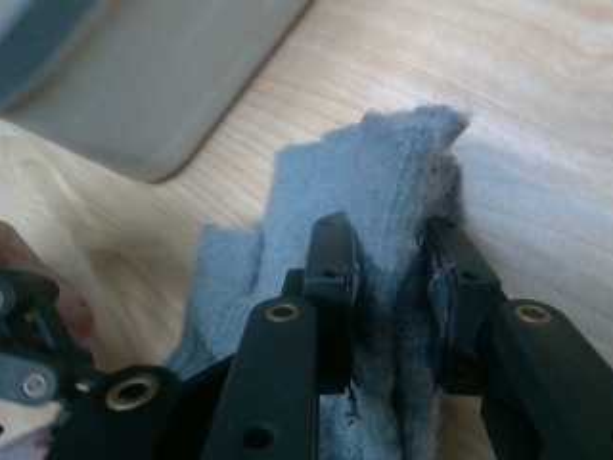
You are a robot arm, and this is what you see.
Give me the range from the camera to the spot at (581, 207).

11.7 cm

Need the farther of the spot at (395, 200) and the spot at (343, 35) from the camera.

the spot at (343, 35)

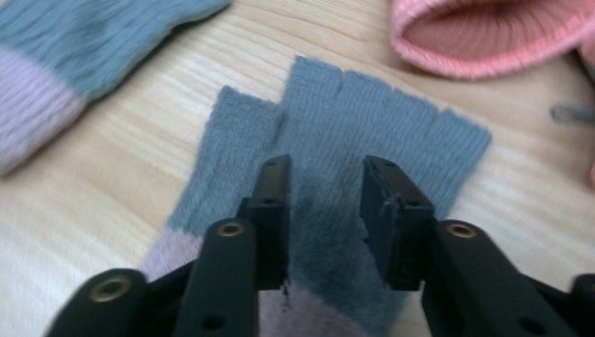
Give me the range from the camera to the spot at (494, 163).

13.7 cm

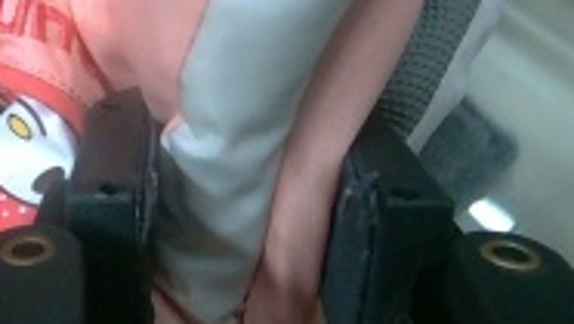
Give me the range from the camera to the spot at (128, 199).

7.0 cm

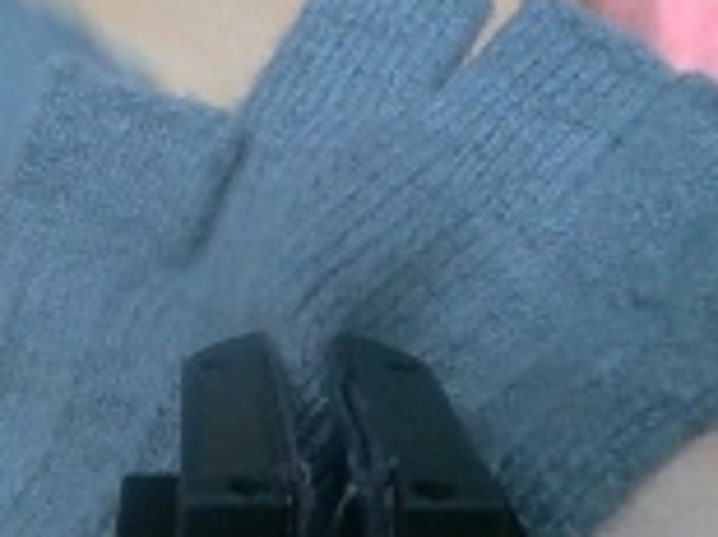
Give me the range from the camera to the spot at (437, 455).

8.0 cm

